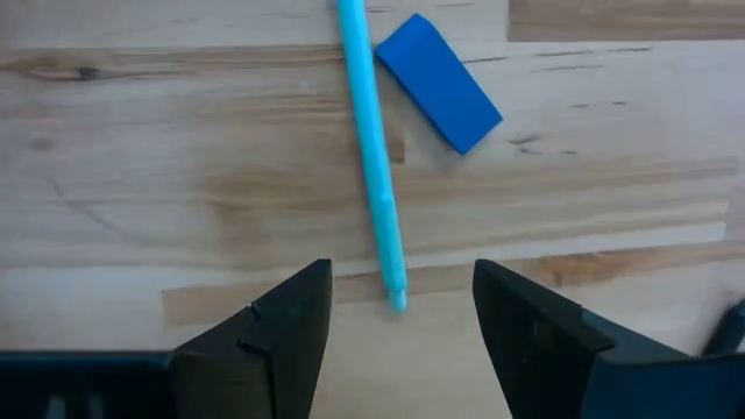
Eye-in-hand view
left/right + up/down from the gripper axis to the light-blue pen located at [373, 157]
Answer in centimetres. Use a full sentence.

The sideways and vertical offset from the gripper's axis to the light-blue pen located at [373, 157] is 1.1 centimetres left and 2.7 centimetres up.

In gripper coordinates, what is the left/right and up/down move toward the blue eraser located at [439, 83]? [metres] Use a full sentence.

To center the blue eraser located at [439, 83] on the tool axis, the gripper moves 0.013 metres right and 0.053 metres up.

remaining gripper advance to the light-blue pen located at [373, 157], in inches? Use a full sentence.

Moving straight along its axis, the tool tip reaches the level of the light-blue pen located at [373, 157] after 1.7 inches.

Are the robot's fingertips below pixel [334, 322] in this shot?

No.

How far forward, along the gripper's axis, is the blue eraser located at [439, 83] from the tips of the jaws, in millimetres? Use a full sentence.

Only counting the approach direction, the blue eraser located at [439, 83] is forward of the fingertip plane by 49 millimetres.

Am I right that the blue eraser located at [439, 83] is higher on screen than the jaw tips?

Yes.

